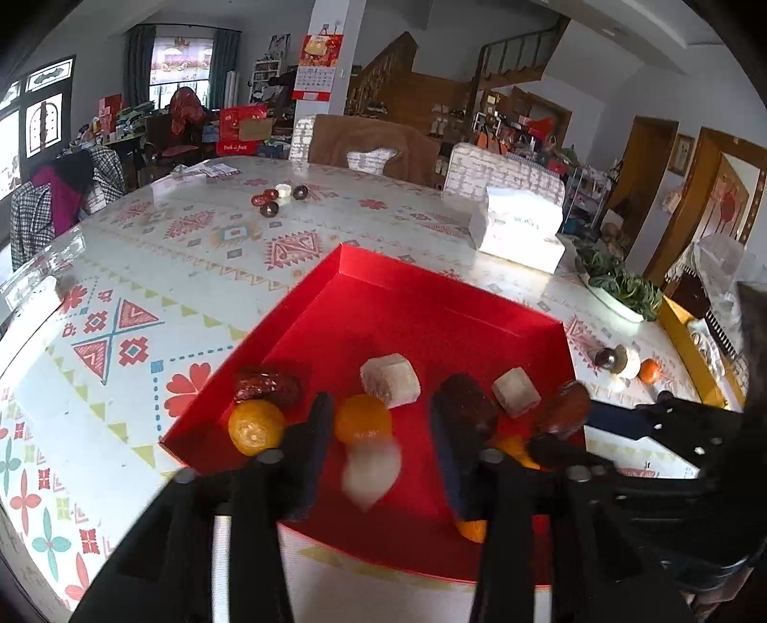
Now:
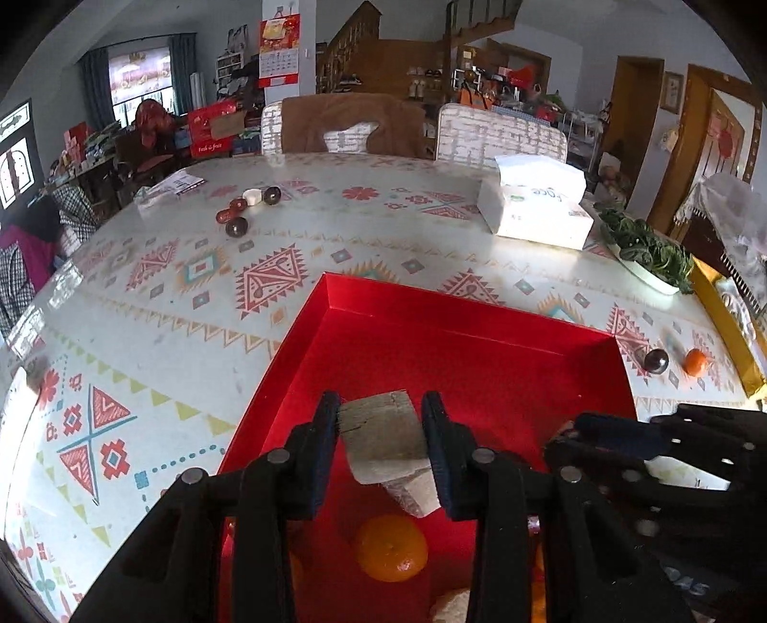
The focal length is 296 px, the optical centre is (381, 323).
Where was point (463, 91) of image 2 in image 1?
[482, 135]
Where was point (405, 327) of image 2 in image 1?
[394, 294]
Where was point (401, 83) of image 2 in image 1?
[425, 118]
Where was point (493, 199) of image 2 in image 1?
[481, 222]
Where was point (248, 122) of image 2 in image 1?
[275, 131]
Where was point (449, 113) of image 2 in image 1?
[462, 151]
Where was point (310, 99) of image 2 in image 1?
[341, 119]
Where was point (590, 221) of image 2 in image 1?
[562, 248]
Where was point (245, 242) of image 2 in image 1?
[275, 221]
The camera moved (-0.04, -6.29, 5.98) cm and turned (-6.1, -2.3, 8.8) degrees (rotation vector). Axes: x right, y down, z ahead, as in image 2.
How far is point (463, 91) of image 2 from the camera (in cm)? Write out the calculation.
Same point in image 1: (482, 135)
Lens distortion: too large to triangulate
Depth ≈ 175.9 cm
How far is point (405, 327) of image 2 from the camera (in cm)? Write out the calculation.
Same point in image 1: (394, 294)
Lens distortion: small
Corrected for the turn = (394, 294) rotated by (6.1, 2.3, -8.8) degrees = (399, 259)
Parallax in y = 259 − 327 = -68 px
Pixels from centre = 259 − 323 = -64 px
Depth = (focal length × move down − pixels from centre × move ahead) / parallax = (296 × (-6.29) − (-64) × 5.98) / (-68) = (-1861.84 − (-382.72)) / (-68) = -1479.12 / (-68) = 21.8 cm
